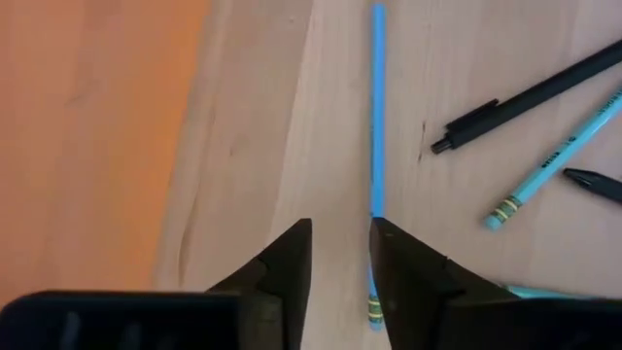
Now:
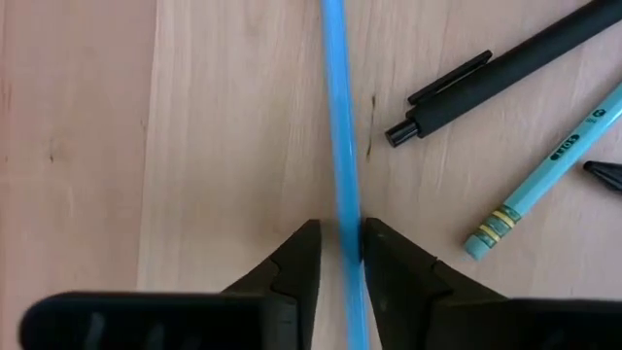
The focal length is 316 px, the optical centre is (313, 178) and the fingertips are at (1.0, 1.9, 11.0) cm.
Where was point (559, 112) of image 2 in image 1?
[545, 137]
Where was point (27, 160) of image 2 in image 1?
[222, 155]
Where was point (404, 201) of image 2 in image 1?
[442, 191]
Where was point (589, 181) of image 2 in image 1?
[568, 181]
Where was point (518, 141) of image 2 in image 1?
[519, 155]
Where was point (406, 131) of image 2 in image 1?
[443, 145]
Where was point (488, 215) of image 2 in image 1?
[500, 202]
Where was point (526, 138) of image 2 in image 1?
[524, 153]
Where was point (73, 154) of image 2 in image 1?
[243, 150]
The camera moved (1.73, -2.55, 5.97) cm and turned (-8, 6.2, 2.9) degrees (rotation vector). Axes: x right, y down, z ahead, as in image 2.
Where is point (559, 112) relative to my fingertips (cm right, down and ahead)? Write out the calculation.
Same point in image 1: (545, 137)
Lens distortion: small
Corrected for the turn = (545, 137) rotated by (8, -6.2, -2.9) degrees = (499, 85)
Shift in x = 499 - 559 = -60 px
Pixels from centre = 499 - 313 = 186 px
Depth = (focal length * move right - pixels from centre * move ahead) / shift = (316 * 1.73 - 186 * 5.97) / (-60) = (546.68 - 1110.42) / (-60) = -563.74 / (-60) = 9.4 cm
Right of the camera = (x - centre x) * depth / focal length = (559 - 313) * 9.4 / 316 = 7.3 cm
Down from the camera = (y - centre y) * depth / focal length = (112 - 178) * 9.4 / 316 = -2.0 cm
Offset = (right, down, depth) - fingertips = (7.3, -2.0, 9.4) - (1.0, 1.9, 11.0) = (6.3, -3.9, -1.6) cm
Is that point where the fingertips would close? no
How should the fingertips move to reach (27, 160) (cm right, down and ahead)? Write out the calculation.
Same point in image 1: (222, 155)
Lens distortion: small
Corrected for the turn = (222, 155) rotated by (8, -6.2, -2.9) degrees = (179, 114)
Shift in x = 179 - 27 = 152 px
Pixels from centre = 179 - 313 = -134 px
Depth = (focal length * move right - pixels from centre * move ahead) / shift = (316 * 1.73 - (-134) * 5.97) / 152 = (546.68 - (-799.98)) / 152 = 1346.66 / 152 = 8.9 cm
Right of the camera ~ -8.2 cm
Down from the camera ~ -0.5 cm
Offset = (right, down, depth) - fingertips = (-8.2, -0.5, 8.9) - (1.0, 1.9, 11.0) = (-9.2, -2.4, -2.1) cm
Is that point where the fingertips would close? no
